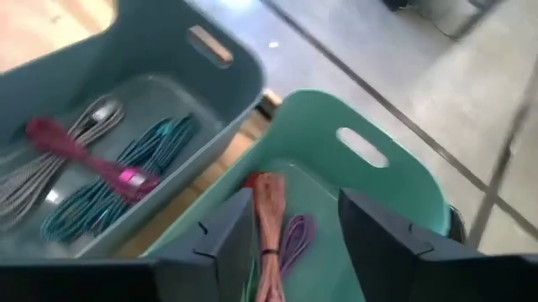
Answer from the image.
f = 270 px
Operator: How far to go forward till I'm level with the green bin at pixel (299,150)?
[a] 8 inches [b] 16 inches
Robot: [a]
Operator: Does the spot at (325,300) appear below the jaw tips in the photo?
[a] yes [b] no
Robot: [a]
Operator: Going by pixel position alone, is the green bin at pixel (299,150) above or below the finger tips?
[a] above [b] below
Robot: [a]
